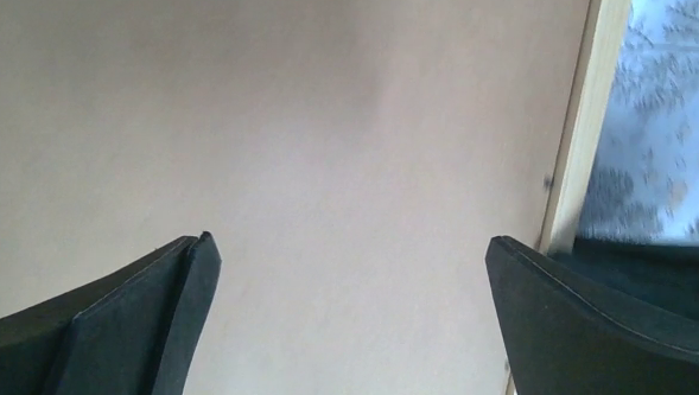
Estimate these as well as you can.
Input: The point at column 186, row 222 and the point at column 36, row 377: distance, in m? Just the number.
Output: 0.164
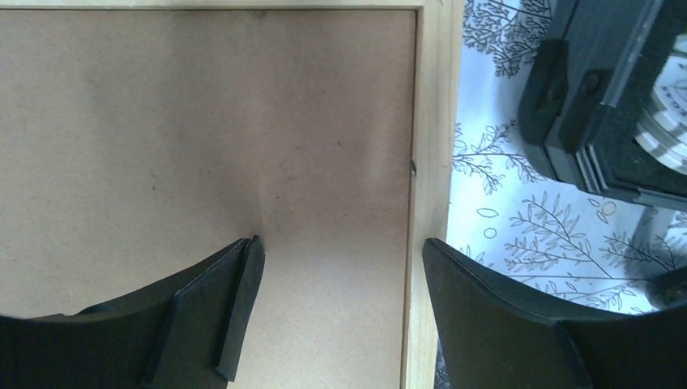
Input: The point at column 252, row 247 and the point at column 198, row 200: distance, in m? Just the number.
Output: 0.031
